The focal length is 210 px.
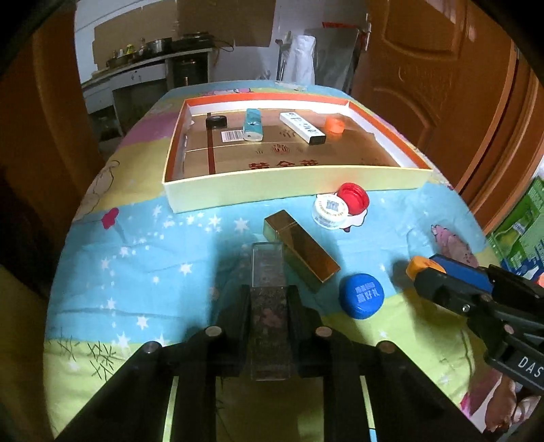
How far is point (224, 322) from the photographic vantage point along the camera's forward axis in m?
0.089

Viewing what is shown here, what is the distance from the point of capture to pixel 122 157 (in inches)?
8.23

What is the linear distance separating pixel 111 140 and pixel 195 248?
2061 mm

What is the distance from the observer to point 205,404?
0.145ft

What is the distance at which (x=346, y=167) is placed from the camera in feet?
0.538

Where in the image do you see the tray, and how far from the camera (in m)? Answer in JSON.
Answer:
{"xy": [289, 189], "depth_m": 0.172}

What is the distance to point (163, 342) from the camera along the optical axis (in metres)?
0.102

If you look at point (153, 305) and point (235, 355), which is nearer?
point (235, 355)

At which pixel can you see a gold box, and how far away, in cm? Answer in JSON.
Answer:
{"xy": [301, 250], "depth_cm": 13.2}

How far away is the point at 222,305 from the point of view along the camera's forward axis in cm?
12.1

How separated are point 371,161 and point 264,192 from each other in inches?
6.46

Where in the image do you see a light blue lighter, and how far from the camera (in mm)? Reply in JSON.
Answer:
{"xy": [252, 125], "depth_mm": 226}

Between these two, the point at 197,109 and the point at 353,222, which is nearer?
the point at 353,222

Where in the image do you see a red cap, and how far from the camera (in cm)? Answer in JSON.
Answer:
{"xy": [354, 199], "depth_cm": 17.7}

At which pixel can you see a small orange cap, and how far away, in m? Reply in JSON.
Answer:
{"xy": [334, 124], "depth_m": 0.260}

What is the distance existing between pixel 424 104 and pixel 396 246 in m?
0.692

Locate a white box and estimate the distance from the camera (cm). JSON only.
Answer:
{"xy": [303, 128], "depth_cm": 23.6}

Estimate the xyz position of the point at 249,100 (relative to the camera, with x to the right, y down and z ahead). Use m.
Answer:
(-0.033, -0.225, 0.289)

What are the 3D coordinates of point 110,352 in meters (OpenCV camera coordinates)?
(-0.102, 0.073, 0.089)

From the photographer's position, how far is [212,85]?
0.449m

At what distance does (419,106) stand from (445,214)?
59.2 cm

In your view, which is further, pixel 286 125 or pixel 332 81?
pixel 332 81

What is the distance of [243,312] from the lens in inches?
3.70
